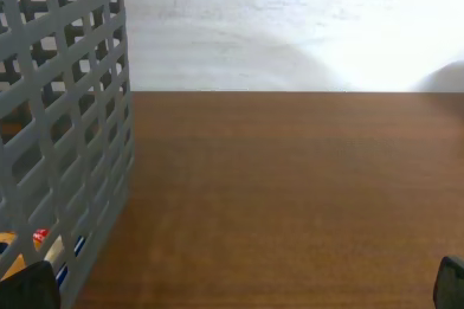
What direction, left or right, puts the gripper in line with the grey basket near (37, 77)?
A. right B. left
B
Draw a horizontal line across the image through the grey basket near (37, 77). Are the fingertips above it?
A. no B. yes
A
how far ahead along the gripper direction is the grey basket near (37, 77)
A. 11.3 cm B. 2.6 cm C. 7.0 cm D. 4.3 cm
A
